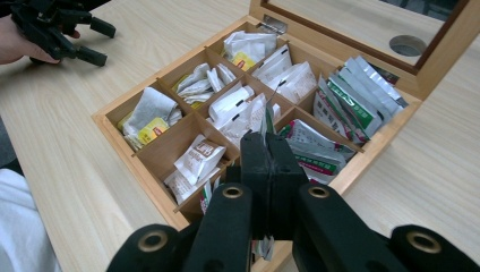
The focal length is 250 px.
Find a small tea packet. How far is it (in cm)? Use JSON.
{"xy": [198, 160], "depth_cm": 23.5}
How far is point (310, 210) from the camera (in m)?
0.06
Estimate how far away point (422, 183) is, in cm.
25.2
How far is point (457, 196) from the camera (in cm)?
24.1
